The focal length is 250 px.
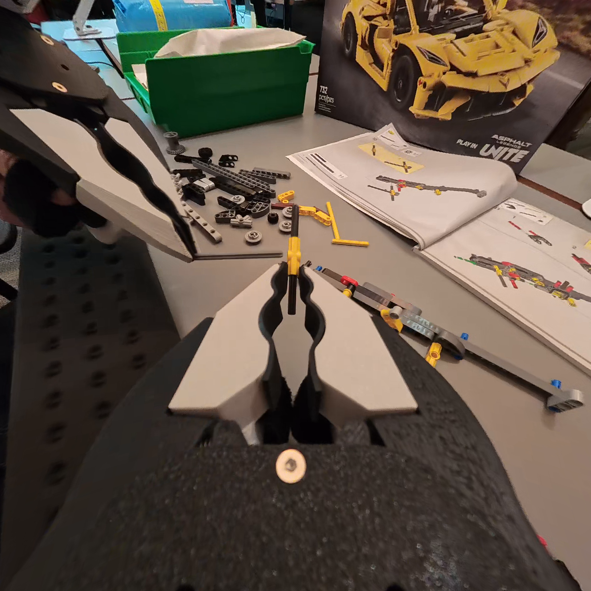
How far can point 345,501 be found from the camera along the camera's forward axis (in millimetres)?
45

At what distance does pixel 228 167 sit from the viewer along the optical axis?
370 millimetres

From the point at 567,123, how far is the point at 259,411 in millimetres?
2663

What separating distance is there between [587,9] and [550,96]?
0.238 feet

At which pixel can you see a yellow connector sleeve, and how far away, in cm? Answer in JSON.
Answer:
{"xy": [293, 256], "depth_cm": 14.7}

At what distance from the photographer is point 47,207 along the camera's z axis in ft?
0.465

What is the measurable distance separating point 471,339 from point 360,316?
16.8 centimetres

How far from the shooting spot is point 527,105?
327mm

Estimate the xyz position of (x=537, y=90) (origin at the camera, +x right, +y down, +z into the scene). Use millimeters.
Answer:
(306, -260, 314)

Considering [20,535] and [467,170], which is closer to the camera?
[20,535]

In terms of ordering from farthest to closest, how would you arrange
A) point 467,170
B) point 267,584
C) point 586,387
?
point 467,170
point 586,387
point 267,584

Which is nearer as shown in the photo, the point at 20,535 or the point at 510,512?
the point at 510,512

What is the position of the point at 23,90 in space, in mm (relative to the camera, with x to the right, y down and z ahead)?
(-137, -104, 125)

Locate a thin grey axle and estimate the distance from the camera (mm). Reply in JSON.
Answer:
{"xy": [238, 255], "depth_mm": 237}

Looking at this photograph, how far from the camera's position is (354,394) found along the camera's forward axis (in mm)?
67

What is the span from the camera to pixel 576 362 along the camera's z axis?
19.4cm

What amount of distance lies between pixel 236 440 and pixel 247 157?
0.423 metres

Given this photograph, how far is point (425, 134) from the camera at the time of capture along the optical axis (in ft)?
1.364

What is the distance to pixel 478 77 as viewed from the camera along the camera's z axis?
339 millimetres
